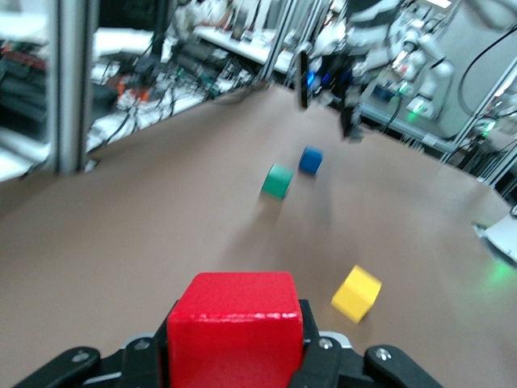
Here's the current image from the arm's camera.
Is the width of the green cube located at (279,178) under 0.033 meters? Return a boolean.
Answer:
false
Is the width of the blue block located at (311,159) under 0.03 meters? Return a boolean.
Answer:
false
